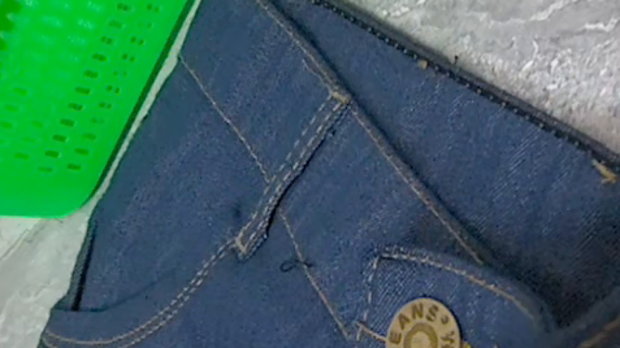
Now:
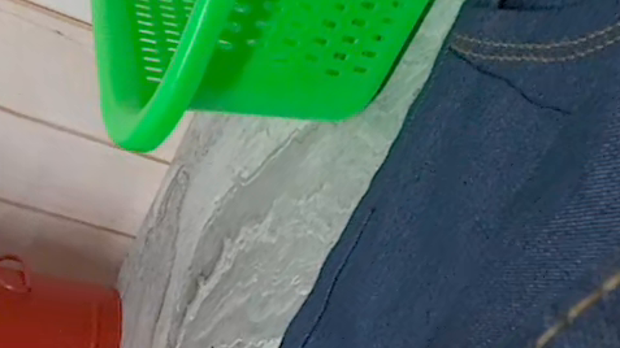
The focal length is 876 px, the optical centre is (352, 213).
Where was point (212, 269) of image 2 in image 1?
out of view
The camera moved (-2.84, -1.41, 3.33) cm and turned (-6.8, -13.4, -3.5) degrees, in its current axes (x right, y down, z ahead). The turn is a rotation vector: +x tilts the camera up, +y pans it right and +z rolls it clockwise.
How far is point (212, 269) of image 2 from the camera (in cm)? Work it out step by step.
Same point in image 1: out of view, so can't triangulate
Depth ≈ 48.4 cm
